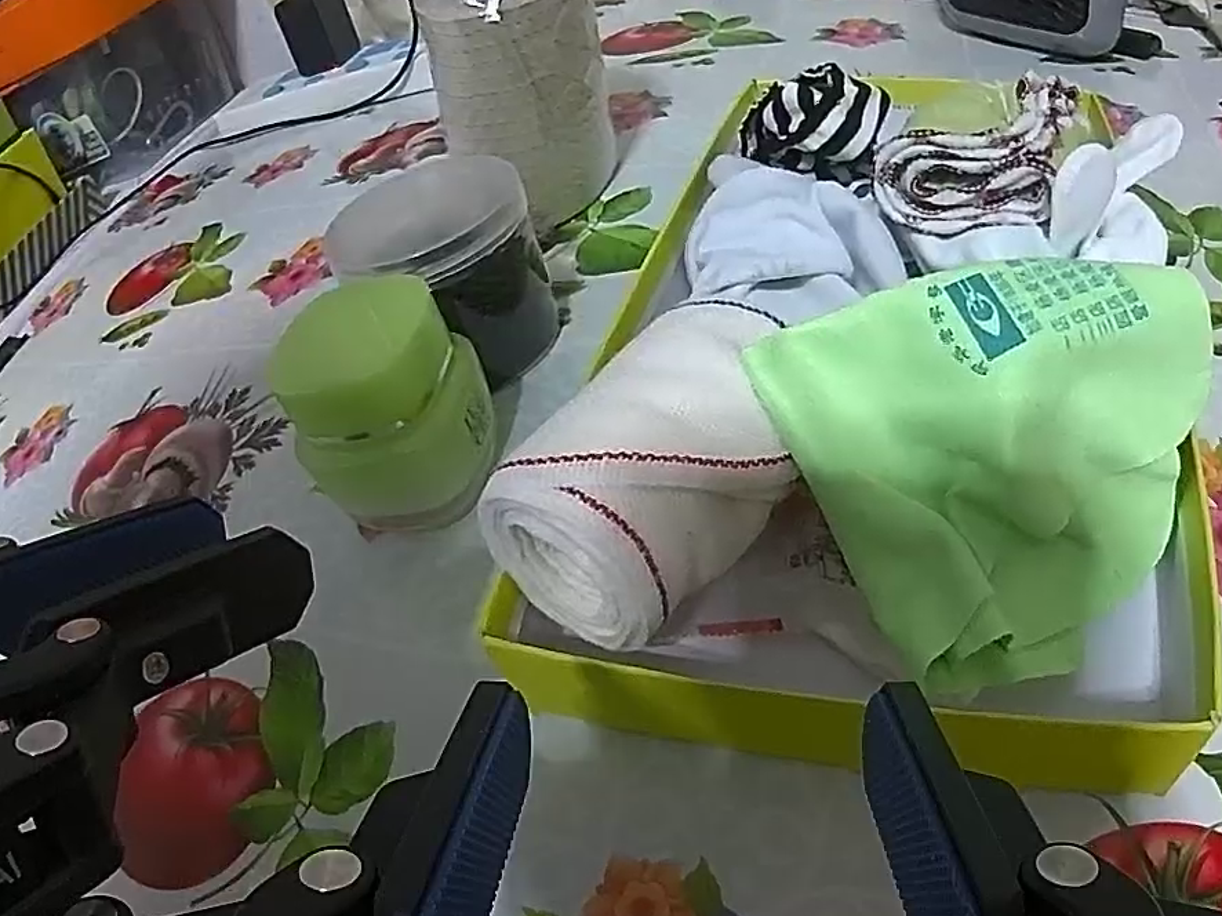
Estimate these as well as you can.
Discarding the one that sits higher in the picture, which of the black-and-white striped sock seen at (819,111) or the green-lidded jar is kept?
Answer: The green-lidded jar
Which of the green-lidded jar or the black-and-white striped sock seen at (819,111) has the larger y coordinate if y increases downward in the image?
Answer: The green-lidded jar
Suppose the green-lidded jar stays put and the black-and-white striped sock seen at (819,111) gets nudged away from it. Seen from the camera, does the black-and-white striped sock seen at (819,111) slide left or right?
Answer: Right
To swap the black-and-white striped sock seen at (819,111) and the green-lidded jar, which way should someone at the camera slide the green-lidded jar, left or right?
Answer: Right
